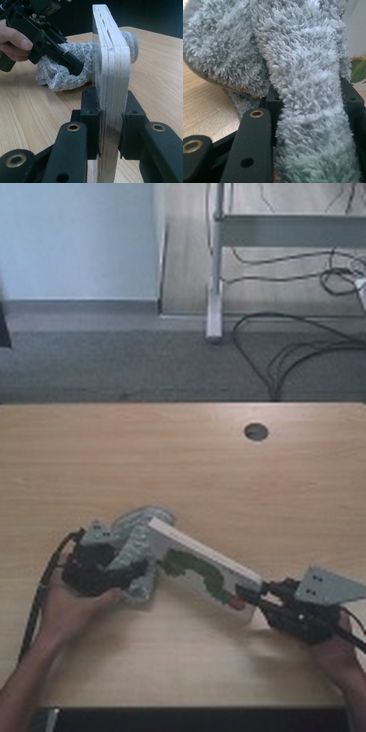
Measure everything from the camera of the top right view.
**From this vantage point, how far off is point [351, 55] (cm)? No need to be exact. Answer in a sentence.**
Point [351, 55] appears at a camera distance of 9 cm.

**What distance separates point [334, 109] from the camera (cm)? No need to be exact. Answer in a sentence.**
Along the camera's viewing axis, point [334, 109] is 7 cm out.

**How far away does the grey fluffy cloth located at [303, 57] sit from the point where this was shot (cm)? No need to be exact. Answer in a sentence.**
The distance from the camera to the grey fluffy cloth located at [303, 57] is 7 cm.

**At what distance from the camera does point [293, 14] appear (cm)? No need to be exact. Answer in a sentence.**
The camera is separated from point [293, 14] by 8 cm.

**what depth is point [327, 40] at
Answer in cm. No need to be exact. Answer in a sentence.**
Measured from the camera, point [327, 40] is 8 cm away.

**Estimate depth: point [296, 93]. Answer in cm. No need to be exact. Answer in a sentence.**
Point [296, 93] has a depth from the camera of 7 cm.

